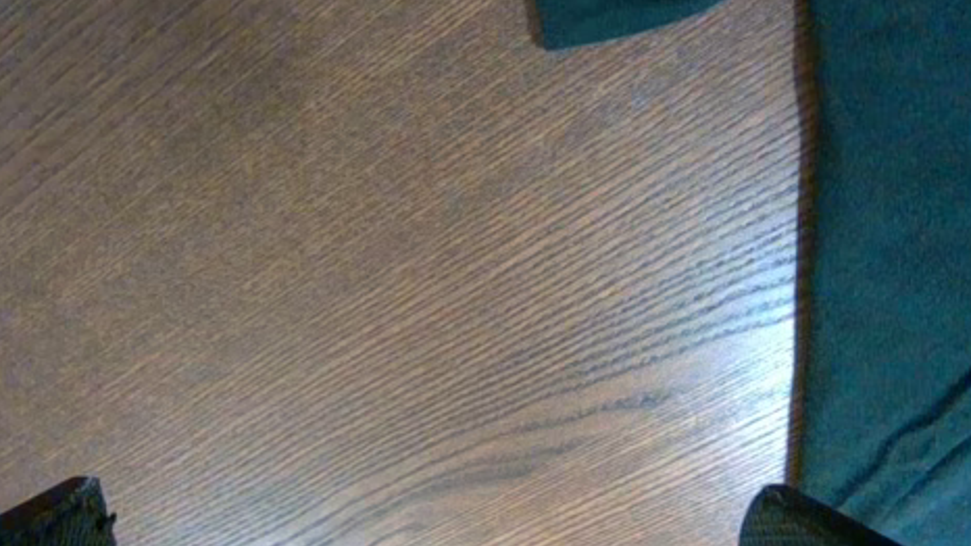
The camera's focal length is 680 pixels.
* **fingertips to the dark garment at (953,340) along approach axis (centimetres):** 10.7
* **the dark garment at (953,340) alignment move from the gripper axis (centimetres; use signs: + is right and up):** 16.1, -3.4
